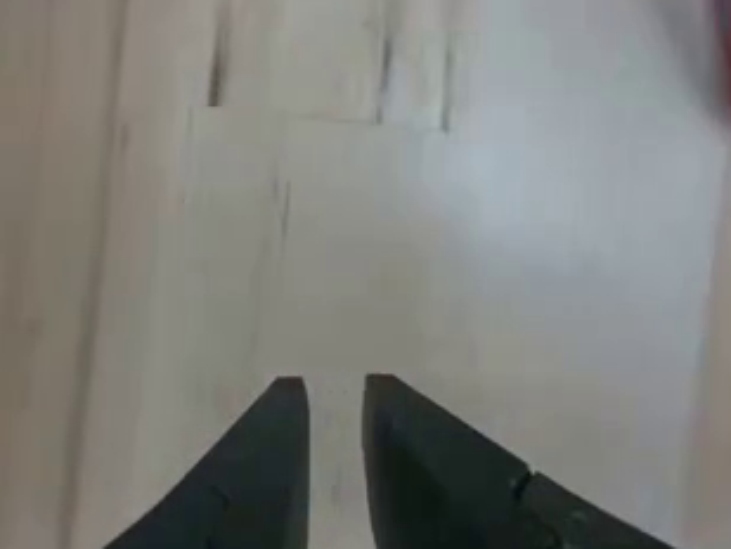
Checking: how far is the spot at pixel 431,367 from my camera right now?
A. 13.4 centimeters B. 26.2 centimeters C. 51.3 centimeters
A
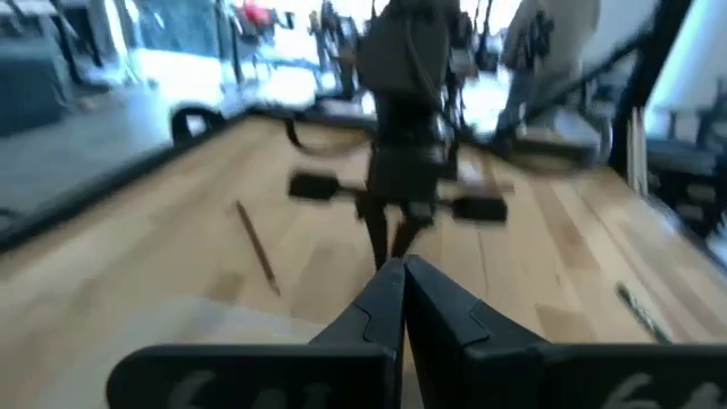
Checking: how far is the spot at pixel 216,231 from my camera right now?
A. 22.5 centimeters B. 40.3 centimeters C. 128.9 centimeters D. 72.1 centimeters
B
